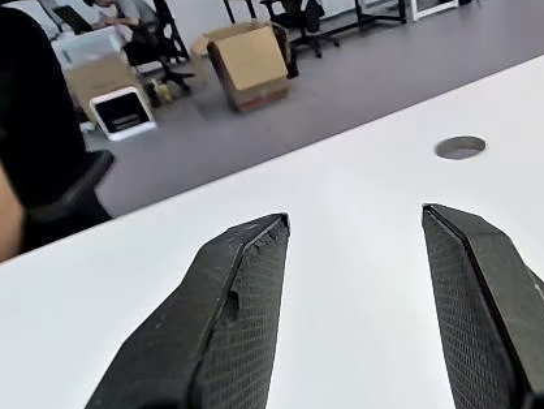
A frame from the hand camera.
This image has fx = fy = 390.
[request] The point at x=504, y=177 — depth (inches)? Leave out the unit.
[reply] 13.7
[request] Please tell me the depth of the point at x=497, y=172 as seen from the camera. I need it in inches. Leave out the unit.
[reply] 14.1
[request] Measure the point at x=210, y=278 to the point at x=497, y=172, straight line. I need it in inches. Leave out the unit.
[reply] 14.7
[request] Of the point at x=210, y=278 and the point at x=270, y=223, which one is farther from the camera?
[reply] point at x=270, y=223
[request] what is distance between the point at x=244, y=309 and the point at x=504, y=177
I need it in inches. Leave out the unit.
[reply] 14.2
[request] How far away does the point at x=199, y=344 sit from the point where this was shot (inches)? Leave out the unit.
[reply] 2.3
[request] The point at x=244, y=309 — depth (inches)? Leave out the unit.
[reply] 2.8
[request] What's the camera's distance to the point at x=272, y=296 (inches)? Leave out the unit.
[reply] 3.4
